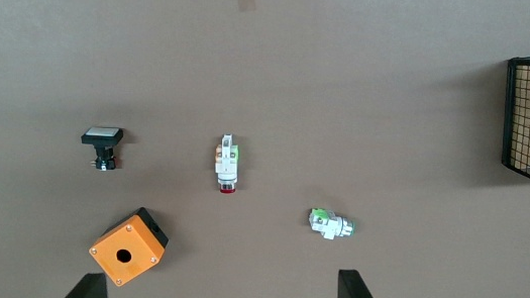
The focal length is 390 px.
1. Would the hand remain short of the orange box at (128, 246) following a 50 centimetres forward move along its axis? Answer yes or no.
No.
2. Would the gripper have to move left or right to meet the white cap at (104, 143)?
Left.
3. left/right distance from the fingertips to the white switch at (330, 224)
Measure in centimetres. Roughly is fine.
Right 13 centimetres.
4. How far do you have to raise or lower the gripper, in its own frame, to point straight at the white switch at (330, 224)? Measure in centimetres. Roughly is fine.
Down 11 centimetres.
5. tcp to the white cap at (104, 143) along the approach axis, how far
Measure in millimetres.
Approx. 389 millimetres.
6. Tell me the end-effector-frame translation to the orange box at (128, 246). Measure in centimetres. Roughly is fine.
Left 16 centimetres / down 13 centimetres / forward 37 centimetres.
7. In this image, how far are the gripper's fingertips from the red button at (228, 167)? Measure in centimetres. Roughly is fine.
Approx. 39 centimetres.
